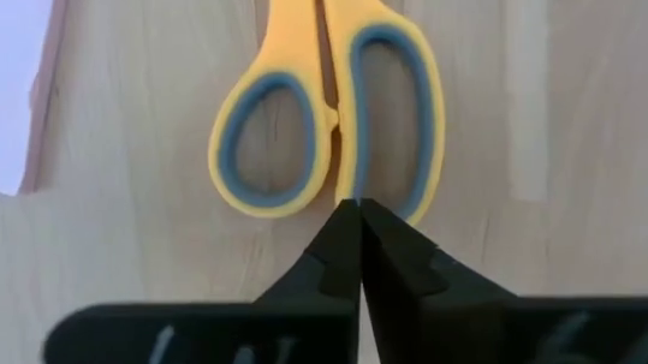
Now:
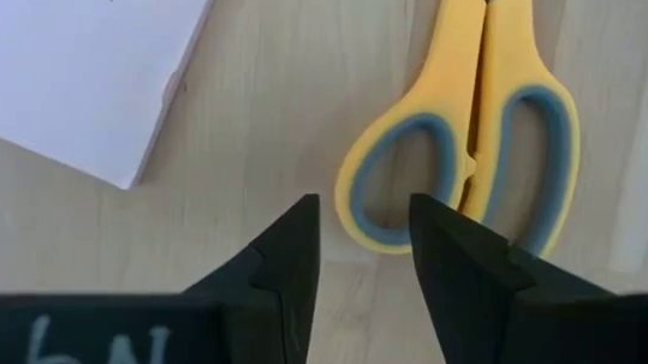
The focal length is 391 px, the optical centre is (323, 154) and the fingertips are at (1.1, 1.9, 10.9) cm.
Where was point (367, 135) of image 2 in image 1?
[226, 104]
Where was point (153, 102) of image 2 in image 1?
[25, 109]
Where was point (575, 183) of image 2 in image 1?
[442, 112]
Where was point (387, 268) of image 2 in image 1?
[281, 234]
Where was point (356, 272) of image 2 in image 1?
[253, 242]
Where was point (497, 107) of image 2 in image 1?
[342, 53]
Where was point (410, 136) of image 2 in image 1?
[273, 97]
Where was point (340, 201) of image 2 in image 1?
[216, 178]
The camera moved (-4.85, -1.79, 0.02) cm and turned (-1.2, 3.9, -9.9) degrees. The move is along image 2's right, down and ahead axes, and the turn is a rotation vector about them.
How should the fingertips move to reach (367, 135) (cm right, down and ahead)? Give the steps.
Match in image 1: (226, 104)
Lens distortion: small
Corrected for the turn = (226, 104) rotated by (1.2, -3.9, 9.9) degrees = (208, 76)
Parallax in x = 208 − 367 = -159 px
Pixels from centre = 208 − 323 = -115 px
Depth = (focal length × move right − pixels from centre × move ahead) / parallax = (391 × (-4.85) − (-115) × 0.02) / (-159) = (-1896.35 − (-2.3)) / (-159) = -1894.05 / (-159) = 11.9 cm
Right of the camera = (x − centre x) × depth / focal length = (367 − 323) × 11.9 / 391 = 1.3 cm
Down from the camera = (y − centre y) × depth / focal length = (135 − 154) × 11.9 / 391 = -0.6 cm
Offset = (right, down, depth) − fingertips = (1.3, -0.6, 11.9) − (1.1, 1.9, 10.9) = (0.2, -2.5, 1.0) cm
Would the fingertips close on that exact spot? no
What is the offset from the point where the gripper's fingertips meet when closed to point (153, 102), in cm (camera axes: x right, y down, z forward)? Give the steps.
Match in image 1: (25, 109)
Lens distortion: small
Corrected for the turn = (25, 109) rotated by (1.2, -3.9, 9.9) degrees = (-7, 42)
Parallax in x = -7 − 153 = -160 px
Pixels from centre = -7 − 323 = -330 px
Depth = (focal length × move right − pixels from centre × move ahead) / parallax = (391 × (-4.85) − (-330) × 0.02) / (-160) = (-1896.35 − (-6.6)) / (-160) = -1889.75 / (-160) = 11.8 cm
Right of the camera = (x − centre x) × depth / focal length = (153 − 323) × 11.8 / 391 = -5.1 cm
Down from the camera = (y − centre y) × depth / focal length = (102 − 154) × 11.8 / 391 = -1.6 cm
Offset = (right, down, depth) − fingertips = (-5.1, -1.6, 11.8) − (1.1, 1.9, 10.9) = (-6.2, -3.5, 0.9) cm
Would the fingertips close on that exact spot? no
